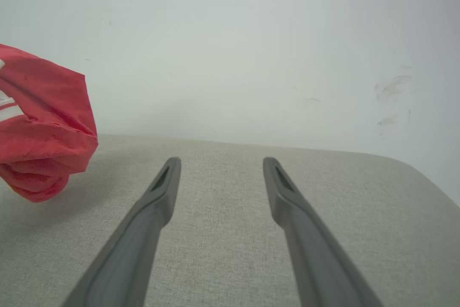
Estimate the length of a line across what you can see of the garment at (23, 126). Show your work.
Real span: about 16.8 cm
Edge pixels: (23, 51), (23, 196)
Span in the image = 196 - 51 = 145 px
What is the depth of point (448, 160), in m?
0.566
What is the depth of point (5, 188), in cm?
32.4
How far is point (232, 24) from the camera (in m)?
0.497
